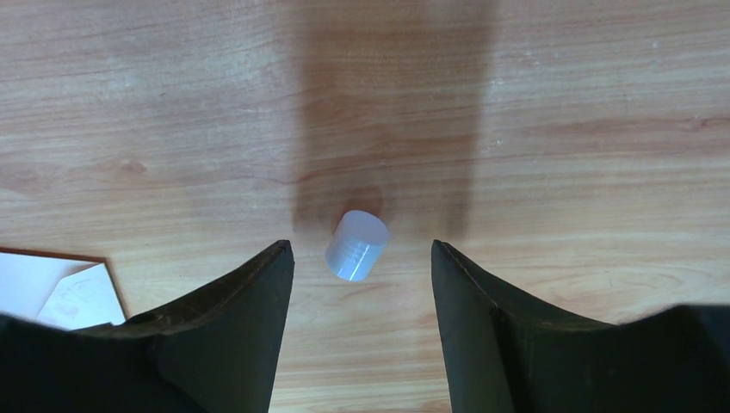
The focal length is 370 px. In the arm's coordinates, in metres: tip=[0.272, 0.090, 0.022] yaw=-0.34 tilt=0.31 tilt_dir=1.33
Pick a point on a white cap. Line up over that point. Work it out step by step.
White cap: pixel (358, 243)
Where the gripper would land: (346, 249)
Error right in the picture ~ 0.005 m
Error up in the picture ~ 0.009 m
Picture right, in the arm's axes = (cos(yaw), sin(yaw)) = (cos(-0.34), sin(-0.34)) = (0.943, -0.333)
Picture up, in the arm's axes = (-sin(yaw), cos(yaw)) = (0.333, 0.943)
Move = error right * picture right + error up * picture up = 0.005 * (0.943, -0.333) + 0.009 * (0.333, 0.943) = (0.008, 0.007) m
Target = tip + move = (0.272, 0.090) + (0.008, 0.007) = (0.280, 0.097) m
Distance to move = sqrt(0.008**2 + 0.007**2) = 0.011 m
Lined up before moving (within 0.02 m)? 0.011 < 0.02, so yes
